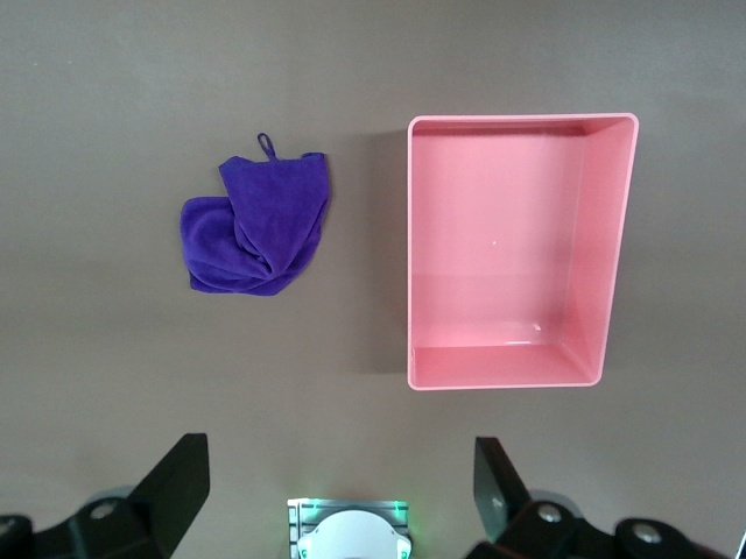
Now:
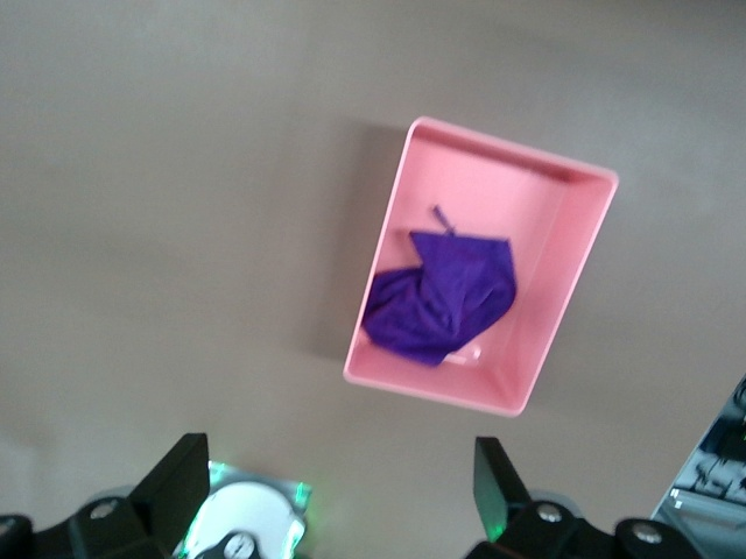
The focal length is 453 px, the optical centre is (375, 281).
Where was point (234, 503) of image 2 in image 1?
[337, 533]
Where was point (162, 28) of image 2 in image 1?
[154, 103]
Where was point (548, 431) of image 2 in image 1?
[634, 391]
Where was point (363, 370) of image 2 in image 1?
[426, 377]
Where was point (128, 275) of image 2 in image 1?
[183, 340]
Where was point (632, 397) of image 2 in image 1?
[716, 336]
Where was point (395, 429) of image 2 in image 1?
[475, 425]
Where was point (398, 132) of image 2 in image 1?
[399, 135]
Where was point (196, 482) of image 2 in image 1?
on the gripper
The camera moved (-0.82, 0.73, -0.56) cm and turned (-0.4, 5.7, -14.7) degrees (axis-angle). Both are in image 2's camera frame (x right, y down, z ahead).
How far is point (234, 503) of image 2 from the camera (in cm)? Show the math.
Match in image 1: (337, 533)
Lens distortion: small
Corrected for the turn = (337, 533) rotated by (0.4, -5.7, 14.7) degrees = (228, 510)
Disparity in y = 510 − 503 = 7 px, too small to triangulate
Estimated depth ≈ 69.7 cm
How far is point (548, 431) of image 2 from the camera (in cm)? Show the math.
Match in image 1: (634, 391)
Lens distortion: small
Corrected for the turn = (634, 391) rotated by (0.4, -5.7, 14.7) degrees = (544, 436)
Disparity in y = 436 − 431 = 5 px, too small to triangulate
Estimated depth ≈ 71.5 cm
